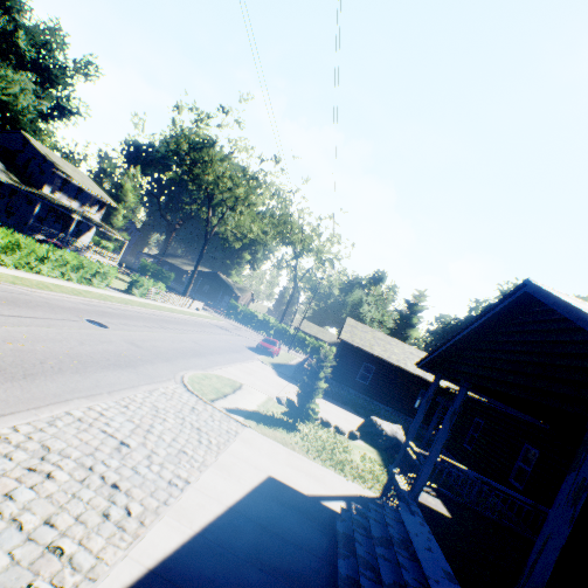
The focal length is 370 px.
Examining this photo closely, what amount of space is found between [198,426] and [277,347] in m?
25.4

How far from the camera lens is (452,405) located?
9.79 m

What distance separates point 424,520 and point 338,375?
22308mm

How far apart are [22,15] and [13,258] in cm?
4823

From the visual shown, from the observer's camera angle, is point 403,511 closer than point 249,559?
No

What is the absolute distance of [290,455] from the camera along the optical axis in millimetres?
11932

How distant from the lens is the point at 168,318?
2995 cm

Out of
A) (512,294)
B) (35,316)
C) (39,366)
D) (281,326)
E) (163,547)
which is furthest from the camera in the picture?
(281,326)

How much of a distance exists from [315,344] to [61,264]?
45146 mm

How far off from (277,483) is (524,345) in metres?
6.67

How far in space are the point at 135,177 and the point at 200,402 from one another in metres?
73.7

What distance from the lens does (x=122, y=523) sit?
217 inches

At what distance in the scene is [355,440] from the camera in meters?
17.9

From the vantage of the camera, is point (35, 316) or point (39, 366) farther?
point (35, 316)

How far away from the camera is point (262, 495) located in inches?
333

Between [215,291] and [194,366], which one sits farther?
[215,291]

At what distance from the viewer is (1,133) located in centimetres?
4212

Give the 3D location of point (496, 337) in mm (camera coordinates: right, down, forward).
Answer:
(4945, 1093, 9232)

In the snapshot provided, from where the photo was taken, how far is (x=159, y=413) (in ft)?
33.4

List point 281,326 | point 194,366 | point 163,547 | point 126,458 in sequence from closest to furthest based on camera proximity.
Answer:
1. point 163,547
2. point 126,458
3. point 194,366
4. point 281,326

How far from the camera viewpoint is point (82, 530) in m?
5.02

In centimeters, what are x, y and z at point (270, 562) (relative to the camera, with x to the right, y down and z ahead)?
(-41, 470, 624)

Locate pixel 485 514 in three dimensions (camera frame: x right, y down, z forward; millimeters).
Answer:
(6084, 7059, 11624)
